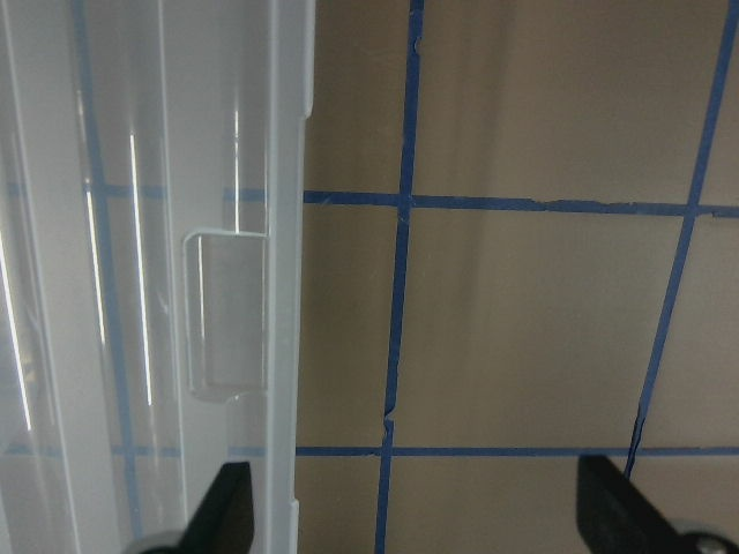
The camera sees the spot at (344,328) at a depth of 46 cm.
In this photo, of the spot at (622,72) and the spot at (652,453), the one closer to the camera is the spot at (622,72).
The camera sees the spot at (417,485) at a depth of 52 cm.
